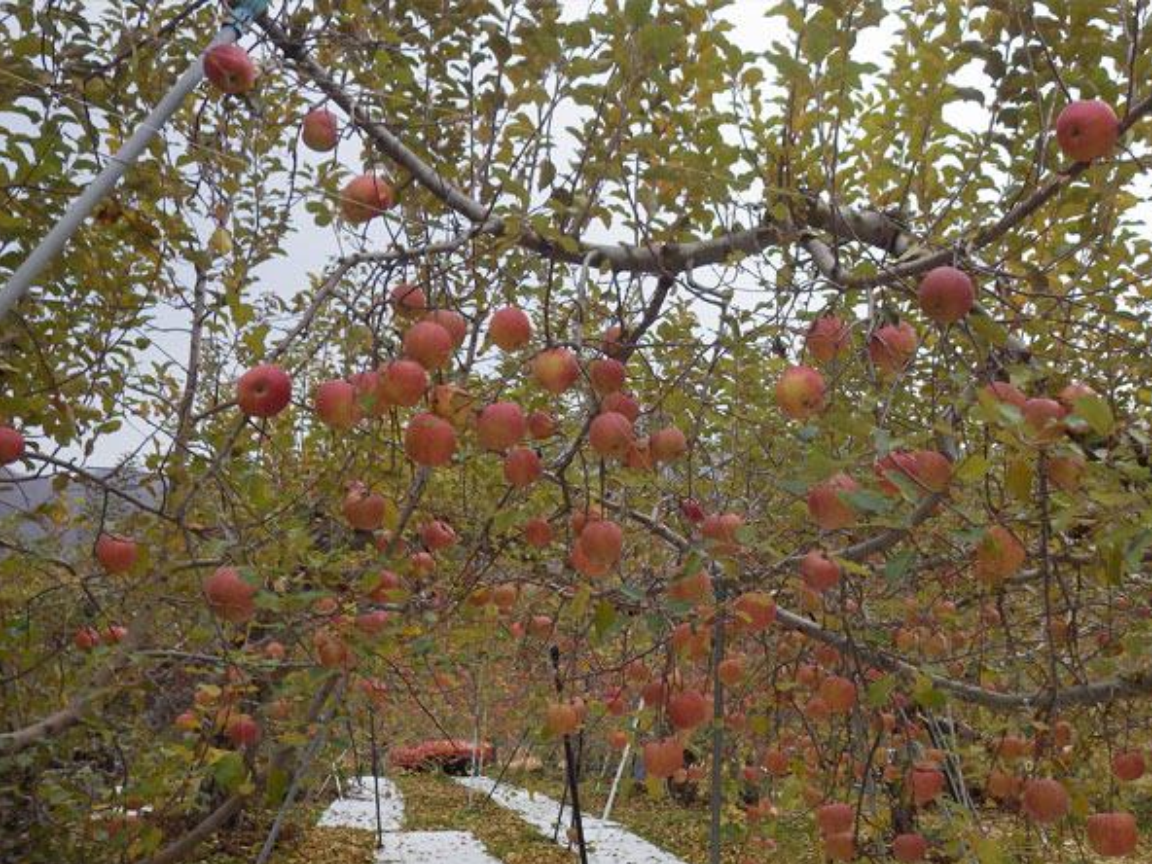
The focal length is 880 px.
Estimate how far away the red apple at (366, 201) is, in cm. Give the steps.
Edges: (339, 198), (392, 198)
Physical span ≈ 12.9 cm
Span in the image = 392 − 339 = 53 px
Depth = focal length × physical span ÷ span in the image = 880 × 12.9 ÷ 53 = 214.2 cm
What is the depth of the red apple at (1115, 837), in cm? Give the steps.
Edges: (1085, 834), (1139, 834)
Physical span ≈ 16.2 cm
Span in the image = 1139 − 1085 = 54 px
Depth = focal length × physical span ÷ span in the image = 880 × 16.2 ÷ 54 = 264.0 cm
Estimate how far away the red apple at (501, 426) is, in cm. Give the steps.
Edges: (475, 427), (527, 427)
Physical span ≈ 10.4 cm
Span in the image = 527 − 475 = 52 px
Depth = focal length × physical span ÷ span in the image = 880 × 10.4 ÷ 52 = 176.0 cm
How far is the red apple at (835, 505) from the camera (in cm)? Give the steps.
Edges: (835, 474), (835, 530)
Physical span ≈ 12.4 cm
Span in the image = 530 − 474 = 56 px
Depth = focal length × physical span ÷ span in the image = 880 × 12.4 ÷ 56 = 194.9 cm
